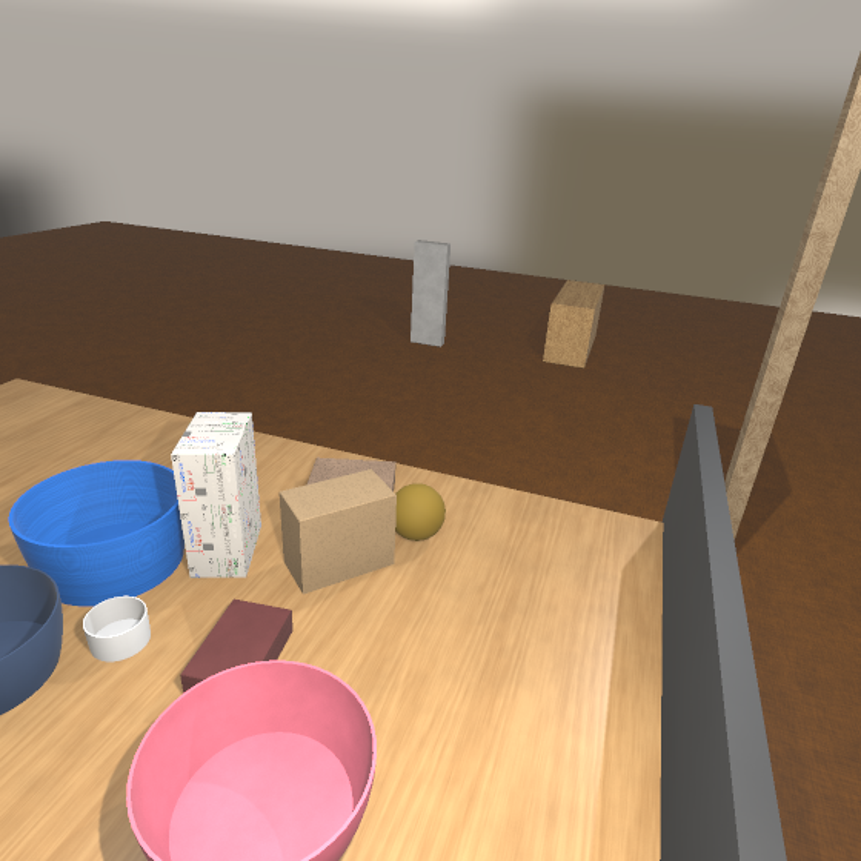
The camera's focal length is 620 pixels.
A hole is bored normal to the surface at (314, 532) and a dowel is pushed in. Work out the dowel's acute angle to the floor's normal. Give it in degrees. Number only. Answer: 90
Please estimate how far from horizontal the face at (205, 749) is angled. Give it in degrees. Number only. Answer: 69
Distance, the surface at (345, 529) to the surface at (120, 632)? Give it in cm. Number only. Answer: 22.6
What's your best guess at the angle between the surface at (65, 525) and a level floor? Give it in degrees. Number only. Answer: 81
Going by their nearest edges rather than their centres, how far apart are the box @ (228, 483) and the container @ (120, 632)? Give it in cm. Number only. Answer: 6.8
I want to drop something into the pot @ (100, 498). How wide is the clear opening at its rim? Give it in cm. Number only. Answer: 15.3
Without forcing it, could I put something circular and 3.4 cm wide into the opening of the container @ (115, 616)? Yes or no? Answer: yes
